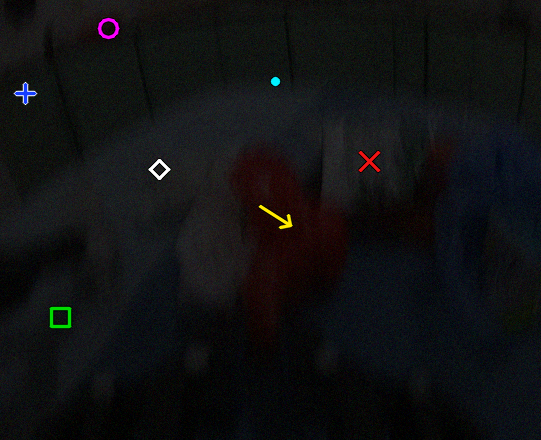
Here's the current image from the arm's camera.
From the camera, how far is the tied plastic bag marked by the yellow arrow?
4.9 inches.
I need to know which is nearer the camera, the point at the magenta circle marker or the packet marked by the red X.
The packet marked by the red X.
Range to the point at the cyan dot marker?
66.4 inches.
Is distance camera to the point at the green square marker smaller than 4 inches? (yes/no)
No.
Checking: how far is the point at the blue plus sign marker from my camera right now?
40.9 inches.
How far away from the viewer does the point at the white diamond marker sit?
8.0 inches.
